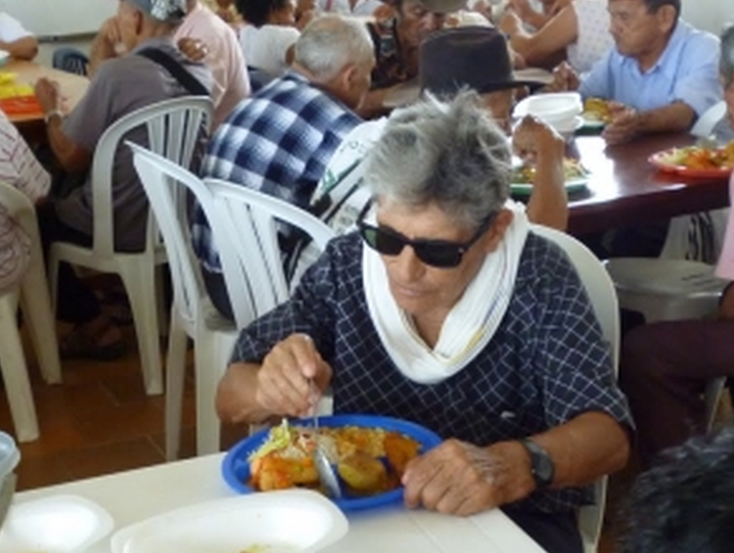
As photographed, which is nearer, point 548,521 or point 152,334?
point 548,521

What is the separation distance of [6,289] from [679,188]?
2.10 meters

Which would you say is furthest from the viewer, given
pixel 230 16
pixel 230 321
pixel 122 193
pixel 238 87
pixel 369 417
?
pixel 230 16

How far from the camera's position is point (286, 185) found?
3.36 m

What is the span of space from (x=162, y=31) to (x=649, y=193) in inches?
92.0

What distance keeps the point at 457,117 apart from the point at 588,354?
0.44 m

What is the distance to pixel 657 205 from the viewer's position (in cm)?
332

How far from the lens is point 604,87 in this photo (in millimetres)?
4895

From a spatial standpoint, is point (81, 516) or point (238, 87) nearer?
point (81, 516)

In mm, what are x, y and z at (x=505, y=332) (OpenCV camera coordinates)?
(237, 96, 2068)

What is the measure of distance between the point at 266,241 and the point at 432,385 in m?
1.01

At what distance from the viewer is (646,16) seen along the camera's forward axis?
4526 mm

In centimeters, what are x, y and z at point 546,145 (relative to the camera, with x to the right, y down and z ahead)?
(46, -33, 312)

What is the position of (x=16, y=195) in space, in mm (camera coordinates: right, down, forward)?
(-1096, -250, 3810)

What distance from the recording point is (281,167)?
132 inches

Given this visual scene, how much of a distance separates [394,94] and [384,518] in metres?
3.34

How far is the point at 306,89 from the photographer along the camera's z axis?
11.1 feet

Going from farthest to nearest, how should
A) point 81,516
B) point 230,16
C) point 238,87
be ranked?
point 230,16 > point 238,87 > point 81,516

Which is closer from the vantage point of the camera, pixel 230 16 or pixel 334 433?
pixel 334 433

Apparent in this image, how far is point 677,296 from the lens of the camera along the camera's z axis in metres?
3.40

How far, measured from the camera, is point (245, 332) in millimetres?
2242

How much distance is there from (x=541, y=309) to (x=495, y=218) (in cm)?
17

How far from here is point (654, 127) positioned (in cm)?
411
